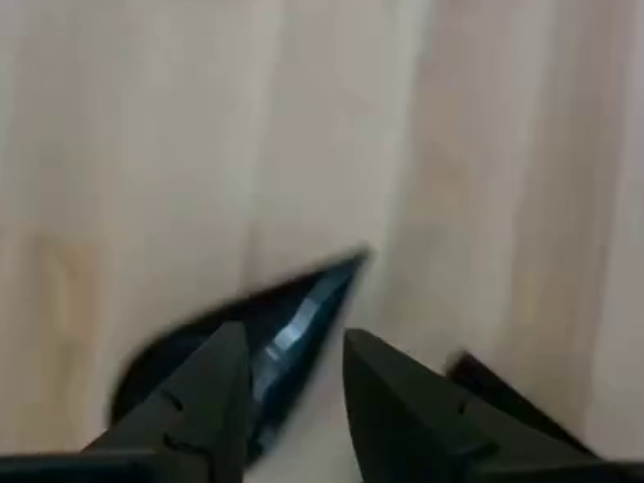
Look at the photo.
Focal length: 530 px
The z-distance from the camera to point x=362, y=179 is 19.7 centimetres.
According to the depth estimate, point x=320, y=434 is 19.2 centimetres from the camera.
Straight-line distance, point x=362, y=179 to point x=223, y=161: 5.1 centimetres.
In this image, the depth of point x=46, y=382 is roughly 17.2 centimetres.
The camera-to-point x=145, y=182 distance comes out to 18.0 centimetres.
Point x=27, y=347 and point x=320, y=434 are 10.8 centimetres apart.
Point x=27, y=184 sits 17.2 centimetres from the camera.
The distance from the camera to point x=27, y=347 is 17.1 centimetres.
